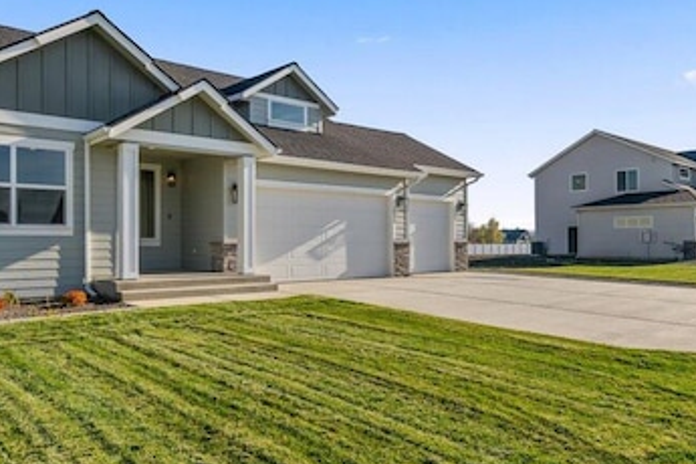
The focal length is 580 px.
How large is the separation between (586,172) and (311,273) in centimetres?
2428

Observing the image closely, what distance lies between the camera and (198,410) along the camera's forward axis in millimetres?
4989

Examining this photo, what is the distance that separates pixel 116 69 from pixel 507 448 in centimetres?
1069

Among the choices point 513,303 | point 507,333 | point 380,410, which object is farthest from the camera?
point 513,303

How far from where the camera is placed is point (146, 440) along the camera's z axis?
436 cm

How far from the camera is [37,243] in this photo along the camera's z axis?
1080 cm

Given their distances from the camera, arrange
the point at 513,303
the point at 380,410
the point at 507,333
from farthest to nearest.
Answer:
the point at 513,303 → the point at 507,333 → the point at 380,410

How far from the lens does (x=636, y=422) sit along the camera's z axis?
181 inches

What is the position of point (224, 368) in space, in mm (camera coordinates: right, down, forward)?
(-1287, 1447, 6308)

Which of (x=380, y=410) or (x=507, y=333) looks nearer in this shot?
(x=380, y=410)

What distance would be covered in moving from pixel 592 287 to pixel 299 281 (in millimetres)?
7533

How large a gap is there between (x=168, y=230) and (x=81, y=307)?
13.7 feet

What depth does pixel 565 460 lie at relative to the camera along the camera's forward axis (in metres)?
3.89

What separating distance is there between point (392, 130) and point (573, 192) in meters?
17.0

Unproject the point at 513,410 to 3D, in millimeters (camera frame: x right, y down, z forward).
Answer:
(1420, 1523, 4903)

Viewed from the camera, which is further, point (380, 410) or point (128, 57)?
point (128, 57)

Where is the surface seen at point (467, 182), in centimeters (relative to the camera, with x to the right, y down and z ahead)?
(414, -170, 1991)

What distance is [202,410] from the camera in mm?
4987

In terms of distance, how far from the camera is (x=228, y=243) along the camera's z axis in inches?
501

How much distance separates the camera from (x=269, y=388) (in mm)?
5594

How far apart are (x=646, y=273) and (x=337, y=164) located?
38.4 ft

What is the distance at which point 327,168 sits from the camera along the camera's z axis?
51.8ft

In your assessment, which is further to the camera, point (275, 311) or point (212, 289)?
point (212, 289)
